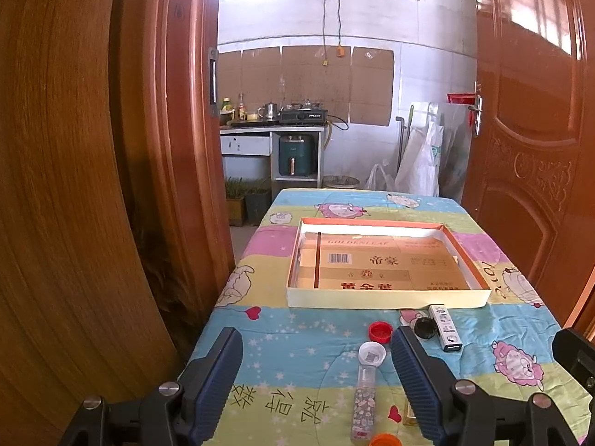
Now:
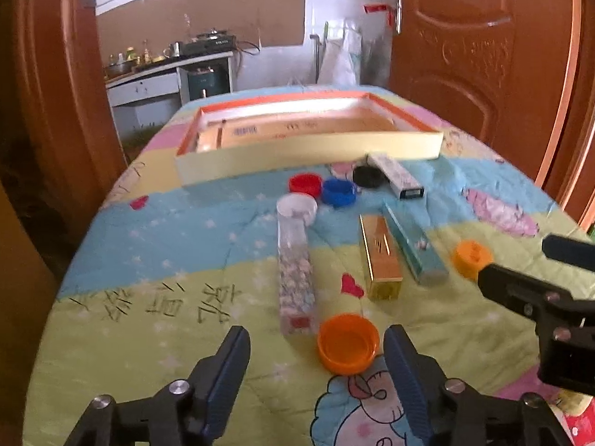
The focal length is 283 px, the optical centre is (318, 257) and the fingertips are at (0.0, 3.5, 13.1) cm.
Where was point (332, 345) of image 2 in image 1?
out of view
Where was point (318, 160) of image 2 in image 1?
[392, 306]
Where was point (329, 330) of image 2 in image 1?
[376, 441]
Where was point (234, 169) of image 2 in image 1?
[329, 304]
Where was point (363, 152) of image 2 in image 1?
[427, 303]
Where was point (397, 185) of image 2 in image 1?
[444, 339]
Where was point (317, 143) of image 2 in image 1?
[393, 295]
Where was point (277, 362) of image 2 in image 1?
out of view
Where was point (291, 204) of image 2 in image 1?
[369, 349]
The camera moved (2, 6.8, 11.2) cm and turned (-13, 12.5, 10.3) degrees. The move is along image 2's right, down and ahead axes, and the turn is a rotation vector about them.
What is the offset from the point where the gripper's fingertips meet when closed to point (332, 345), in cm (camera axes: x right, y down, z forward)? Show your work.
In image 1: out of view, so can't triangulate
Depth by eye ≈ 13.3 cm
Right of the camera ≈ 0.7 cm
Down from the camera ≈ 4.3 cm
From the fingertips = (right, down, depth) - fingertips = (0.7, 4.3, 13.3) - (0.0, 3.5, 13.1) = (0.7, 0.8, 0.2) cm
Would the fingertips close on that exact spot? yes
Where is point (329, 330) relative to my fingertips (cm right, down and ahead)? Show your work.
In image 1: (376, 441)
Lens distortion: too large to triangulate
Depth by eye ≈ 13.5 cm
Right of the camera = (x - centre x) × depth / focal length = (329 - 318) × 13.5 / 283 = 0.5 cm
Down from the camera = (y - centre y) × depth / focal length = (330 - 257) × 13.5 / 283 = 3.5 cm
From the fingertips = (right, down, depth) - fingertips = (0.5, 3.5, 13.5) - (0.0, 3.5, 13.1) = (0.5, 0.0, 0.4) cm
Would the fingertips close on that exact spot? yes
